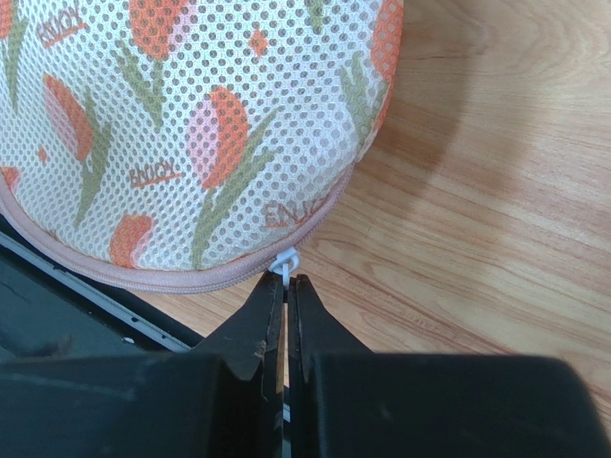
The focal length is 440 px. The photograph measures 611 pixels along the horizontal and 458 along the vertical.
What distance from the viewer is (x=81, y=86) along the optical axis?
138mm

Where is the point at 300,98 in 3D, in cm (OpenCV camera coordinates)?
(-0.2, -3.4, 11.6)

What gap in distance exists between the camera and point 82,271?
0.149 m

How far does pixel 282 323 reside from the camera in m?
0.100

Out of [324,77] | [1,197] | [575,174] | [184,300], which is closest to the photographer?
[324,77]

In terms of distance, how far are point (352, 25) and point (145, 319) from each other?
19.4 cm

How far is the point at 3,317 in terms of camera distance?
0.284 m

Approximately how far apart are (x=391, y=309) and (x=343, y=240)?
34 mm

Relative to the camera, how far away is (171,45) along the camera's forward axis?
123 millimetres

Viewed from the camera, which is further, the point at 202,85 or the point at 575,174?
the point at 575,174

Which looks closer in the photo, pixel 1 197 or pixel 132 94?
pixel 132 94

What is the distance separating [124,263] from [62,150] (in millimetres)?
49

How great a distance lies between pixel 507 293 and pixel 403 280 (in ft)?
0.123

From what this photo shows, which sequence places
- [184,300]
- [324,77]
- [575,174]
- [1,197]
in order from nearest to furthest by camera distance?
[324,77]
[575,174]
[1,197]
[184,300]

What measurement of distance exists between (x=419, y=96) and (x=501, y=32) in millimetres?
32

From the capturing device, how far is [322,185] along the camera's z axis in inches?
4.69

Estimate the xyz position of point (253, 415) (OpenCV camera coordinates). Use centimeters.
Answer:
(-0.6, 2.1, 5.0)

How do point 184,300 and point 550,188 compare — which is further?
point 184,300

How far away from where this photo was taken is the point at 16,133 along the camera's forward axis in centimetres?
16.0

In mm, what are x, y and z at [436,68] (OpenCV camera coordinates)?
(46, -56, 154)

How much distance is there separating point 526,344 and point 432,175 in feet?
0.233

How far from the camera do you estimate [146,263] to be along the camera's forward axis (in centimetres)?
13.8

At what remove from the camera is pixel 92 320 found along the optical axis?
25.1cm
